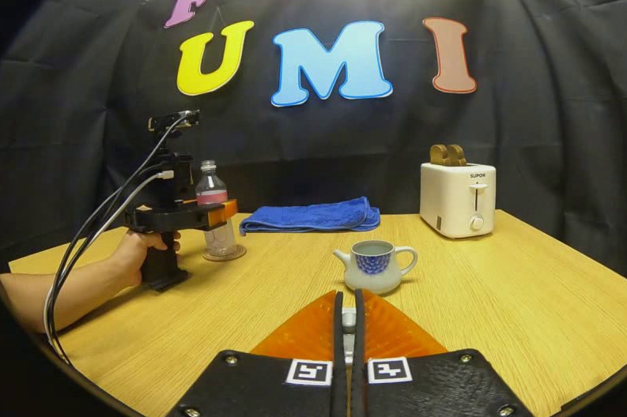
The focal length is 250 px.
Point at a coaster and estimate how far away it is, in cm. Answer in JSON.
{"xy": [240, 249], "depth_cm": 46.3}
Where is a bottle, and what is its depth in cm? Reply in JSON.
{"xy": [213, 193], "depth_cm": 40.5}
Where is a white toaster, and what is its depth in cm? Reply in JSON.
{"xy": [458, 187], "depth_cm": 45.3}
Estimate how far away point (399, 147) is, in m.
0.683
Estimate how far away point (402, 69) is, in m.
0.656
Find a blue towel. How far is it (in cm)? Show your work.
Location: (349, 215)
Endpoints: (247, 217), (379, 213)
Apparent span = √((379 - 247)² + (217 - 213)²) = 132 px
Real span ≈ 33.9 cm
Depth = focal length · real span / apparent span = 250 · 33.9 / 132 = 64.2 cm
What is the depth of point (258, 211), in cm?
66.0
